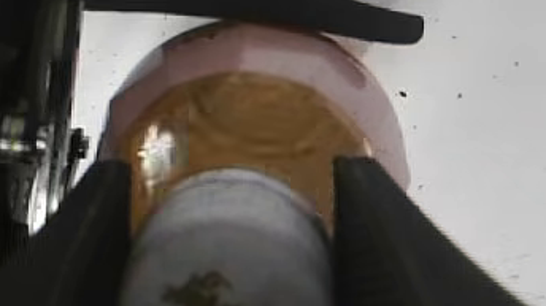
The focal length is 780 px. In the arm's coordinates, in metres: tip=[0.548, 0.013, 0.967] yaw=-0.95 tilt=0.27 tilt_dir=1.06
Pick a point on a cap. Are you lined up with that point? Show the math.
Cap: pixel (226, 295)
Where the gripper would land: (236, 221)
Error right in the image ≈ 0.002 m
Error up in the image ≈ 0.001 m
Image right, in the arm's axes = (cos(yaw), sin(yaw)) = (cos(-0.95), sin(-0.95)) = (0.582, -0.813)
Image up, in the arm's axes = (-sin(yaw), cos(yaw)) = (0.813, 0.582)
Move = error right × image right + error up × image up = 0.002 × (0.582, -0.813) + 0.001 × (0.813, 0.582) = (0.002, -0.001) m
Target = tip + move = (0.548, 0.013) + (0.002, -0.001) = (0.550, 0.012) m
Length of the move = √(0.002² + (-0.001)²) = 0.002 m
Lined up (within 0.02 m)? 0.002 < 0.02, so yes
